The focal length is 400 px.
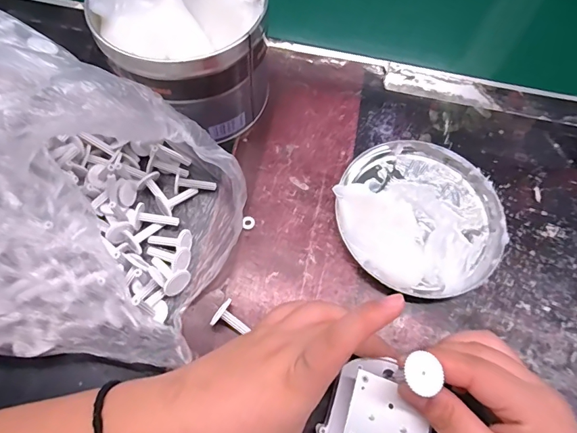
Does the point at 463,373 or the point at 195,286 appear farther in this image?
the point at 195,286

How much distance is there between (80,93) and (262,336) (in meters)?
0.179

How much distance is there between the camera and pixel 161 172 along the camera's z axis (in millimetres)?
325

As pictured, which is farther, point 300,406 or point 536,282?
point 536,282

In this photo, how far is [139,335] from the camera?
0.867ft

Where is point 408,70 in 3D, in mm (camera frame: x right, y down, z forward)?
(119, -146, 386)

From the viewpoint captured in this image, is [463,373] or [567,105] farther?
[567,105]

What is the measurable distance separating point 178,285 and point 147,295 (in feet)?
0.072

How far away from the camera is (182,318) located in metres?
0.286

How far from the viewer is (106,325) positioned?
27.0 centimetres

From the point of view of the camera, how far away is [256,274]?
30.2 centimetres

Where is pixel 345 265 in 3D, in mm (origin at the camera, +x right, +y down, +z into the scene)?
(43, 36, 307)

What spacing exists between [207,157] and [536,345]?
266 millimetres

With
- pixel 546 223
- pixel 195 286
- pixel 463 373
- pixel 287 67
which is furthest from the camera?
pixel 287 67

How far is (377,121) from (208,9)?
0.177 m

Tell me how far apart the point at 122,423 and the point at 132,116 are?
17.3 cm

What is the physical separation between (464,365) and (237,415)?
11.8cm

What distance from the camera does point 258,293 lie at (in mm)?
296

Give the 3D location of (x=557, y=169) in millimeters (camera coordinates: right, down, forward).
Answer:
(234, -42, 348)

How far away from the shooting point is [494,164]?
1.131ft

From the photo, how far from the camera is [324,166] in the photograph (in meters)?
0.338

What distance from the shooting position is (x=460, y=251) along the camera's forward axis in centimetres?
31.2

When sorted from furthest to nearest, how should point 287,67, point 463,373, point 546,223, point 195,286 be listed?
point 287,67
point 546,223
point 195,286
point 463,373
